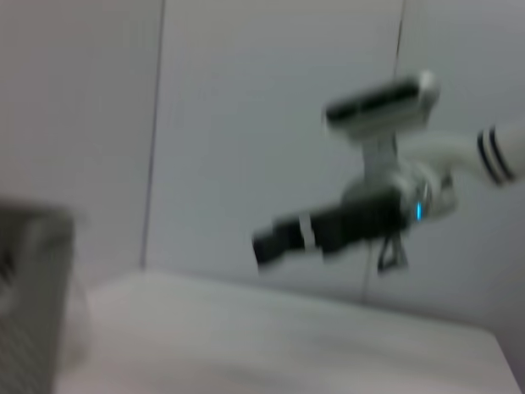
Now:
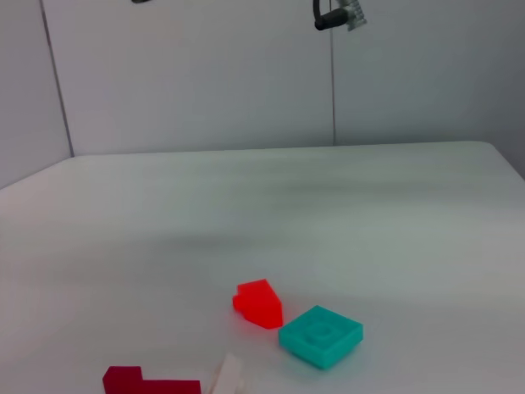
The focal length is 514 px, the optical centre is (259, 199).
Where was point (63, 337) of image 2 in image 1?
out of view
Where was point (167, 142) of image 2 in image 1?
[222, 268]
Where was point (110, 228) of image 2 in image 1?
[182, 345]
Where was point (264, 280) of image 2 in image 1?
out of view
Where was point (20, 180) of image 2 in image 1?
[102, 278]
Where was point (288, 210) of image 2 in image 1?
[322, 362]
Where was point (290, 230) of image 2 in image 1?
[323, 381]
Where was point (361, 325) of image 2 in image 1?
out of view
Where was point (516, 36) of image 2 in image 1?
out of view
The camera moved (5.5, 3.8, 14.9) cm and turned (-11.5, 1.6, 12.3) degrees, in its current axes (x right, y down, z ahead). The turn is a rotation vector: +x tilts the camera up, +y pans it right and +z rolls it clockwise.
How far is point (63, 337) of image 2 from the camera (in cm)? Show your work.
In image 1: out of view, so can't triangulate
Depth by eye ≈ 30.8 cm
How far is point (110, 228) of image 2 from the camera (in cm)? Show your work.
In image 1: (182, 345)
Lens distortion: small
With the camera's turn undone = (182, 345) rotated by (11.5, -1.6, -12.3) degrees = (192, 253)
Disparity in x = 192 - 110 = 82 px
Pixels from centre = 192 - 259 = -67 px
Depth = (focal length × move right - pixels from centre × move ahead) / disparity = (514 × 5.5 - (-67) × 14.9) / 82 = (2827 - (-998.3)) / 82 = 3825.3 / 82 = 46.7 cm
